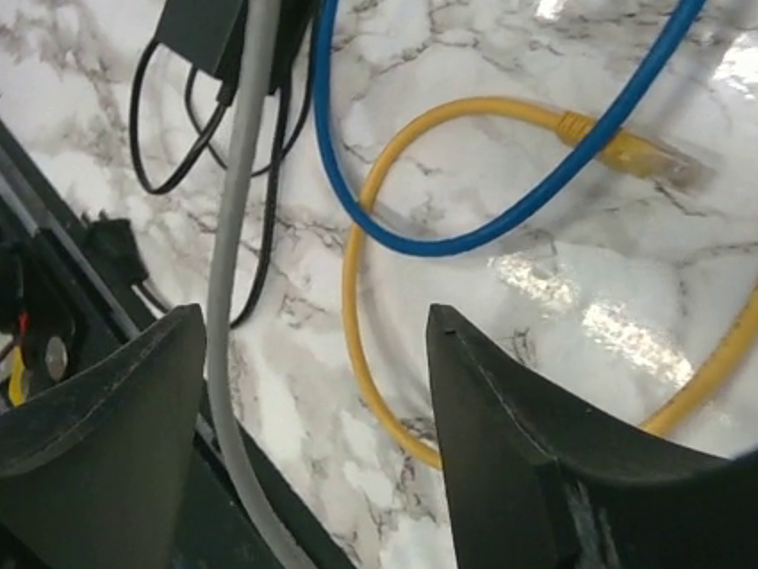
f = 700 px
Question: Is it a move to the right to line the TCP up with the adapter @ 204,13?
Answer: No.

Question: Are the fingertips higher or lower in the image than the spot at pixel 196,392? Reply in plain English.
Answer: In the image, the fingertips appear higher than the spot at pixel 196,392.

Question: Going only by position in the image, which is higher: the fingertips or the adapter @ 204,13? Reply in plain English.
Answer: In the image, the adapter @ 204,13 appears higher than the fingertips.

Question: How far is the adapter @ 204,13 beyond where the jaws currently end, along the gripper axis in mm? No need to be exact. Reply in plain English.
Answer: 185 mm forward.

